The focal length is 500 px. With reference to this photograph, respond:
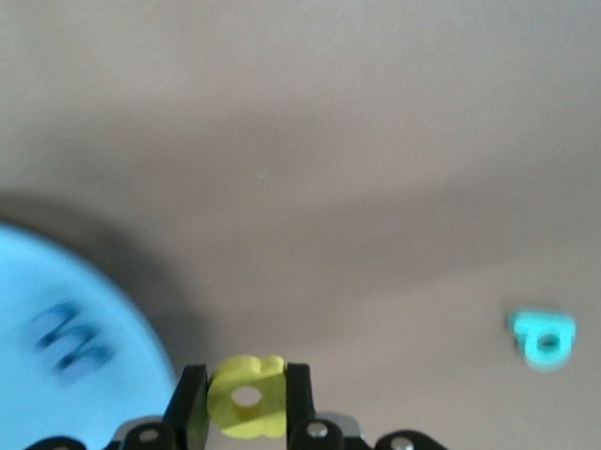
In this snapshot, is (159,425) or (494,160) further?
(494,160)

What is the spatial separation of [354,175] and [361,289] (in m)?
0.056

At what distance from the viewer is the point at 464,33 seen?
0.203 meters

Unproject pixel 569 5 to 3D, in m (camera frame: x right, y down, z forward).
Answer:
(0.110, -0.090, 0.203)

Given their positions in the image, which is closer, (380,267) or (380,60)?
(380,60)

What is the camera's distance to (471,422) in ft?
0.883

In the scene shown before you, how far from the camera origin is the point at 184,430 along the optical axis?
0.127m

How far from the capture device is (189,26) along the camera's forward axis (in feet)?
0.635

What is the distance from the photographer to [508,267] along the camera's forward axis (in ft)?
0.788

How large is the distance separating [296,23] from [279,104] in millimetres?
33

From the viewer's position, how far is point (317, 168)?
217 mm

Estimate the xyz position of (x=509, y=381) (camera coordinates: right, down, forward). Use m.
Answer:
(0.107, 0.080, 0.262)

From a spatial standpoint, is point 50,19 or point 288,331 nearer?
point 50,19

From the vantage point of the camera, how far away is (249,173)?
21.6 cm

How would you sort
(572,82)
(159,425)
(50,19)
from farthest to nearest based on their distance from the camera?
(572,82) > (50,19) > (159,425)

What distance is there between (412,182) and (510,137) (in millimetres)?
47

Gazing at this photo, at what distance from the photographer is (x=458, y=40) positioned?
204mm

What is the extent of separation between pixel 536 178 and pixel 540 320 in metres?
0.070

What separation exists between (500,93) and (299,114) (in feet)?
0.283

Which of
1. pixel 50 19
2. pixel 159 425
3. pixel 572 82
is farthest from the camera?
pixel 572 82

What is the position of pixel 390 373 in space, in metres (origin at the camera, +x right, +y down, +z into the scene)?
(0.045, 0.075, 0.255)

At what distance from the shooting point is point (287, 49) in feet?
0.655

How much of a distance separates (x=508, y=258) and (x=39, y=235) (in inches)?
8.54
